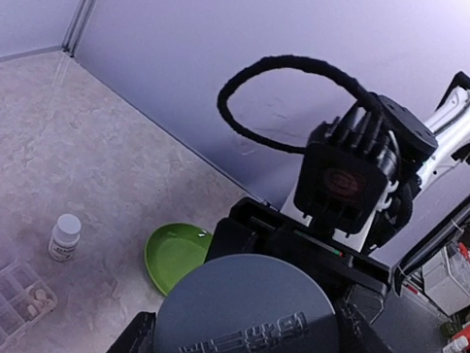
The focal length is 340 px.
Prompt: Is 50 centimeters more than the distance from the fingertips to the white bottle at pixel [67, 229]?
Response: Yes

Prompt: State the distance between the gripper fingertips and the white label. [centimetres] Use a full sentence.
Response: The white label lies roughly 34.9 centimeters from the fingertips.

